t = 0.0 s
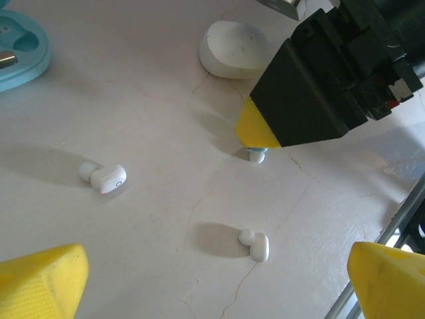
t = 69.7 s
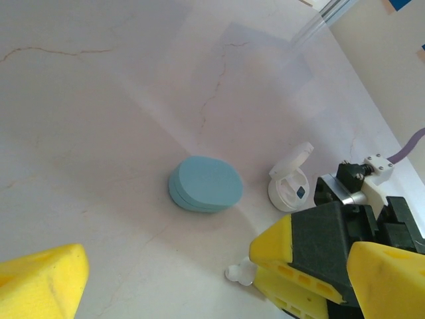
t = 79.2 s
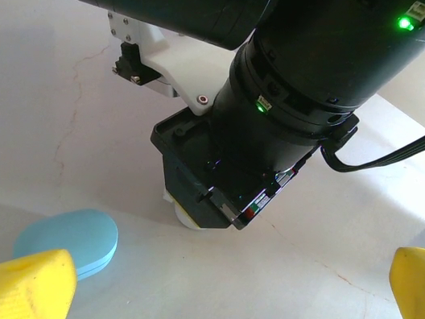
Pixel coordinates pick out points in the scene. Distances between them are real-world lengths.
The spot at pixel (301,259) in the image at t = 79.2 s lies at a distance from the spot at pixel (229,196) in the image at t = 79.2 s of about 160 mm.
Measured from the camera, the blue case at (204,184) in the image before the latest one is 195 mm away.
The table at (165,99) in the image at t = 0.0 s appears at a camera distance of 197 mm.
